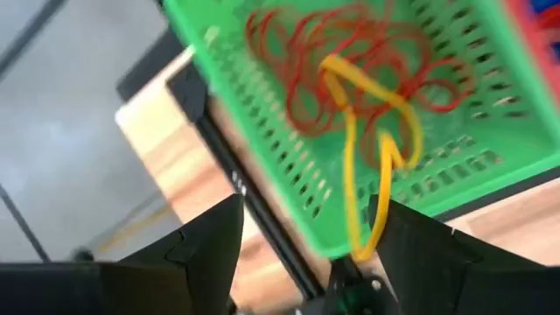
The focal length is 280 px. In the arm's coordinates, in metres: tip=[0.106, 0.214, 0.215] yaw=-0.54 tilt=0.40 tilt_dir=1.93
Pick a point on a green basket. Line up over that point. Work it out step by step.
Green basket: at (493, 143)
Where the gripper would land: (337, 176)
Error right in the image ≈ 0.077 m
Error up in the image ≈ 0.024 m
Image right, in the arm's axes = (cos(yaw), sin(yaw)) = (cos(-0.54), sin(-0.54)) = (0.858, -0.514)
Image up, in the arm's axes = (-sin(yaw), cos(yaw)) = (0.514, 0.858)
Move = error right · image right + error up · image up = 0.077 · (0.858, -0.514) + 0.024 · (0.514, 0.858) = (0.078, -0.019) m
Goal = tip + move = (0.106, 0.214) + (0.078, -0.019) = (0.184, 0.195) m
Length of the move = √(0.078² + (-0.019)²) = 0.080 m
Lined up to begin with (within 0.02 m)? 0.080 ≥ 0.02, so no
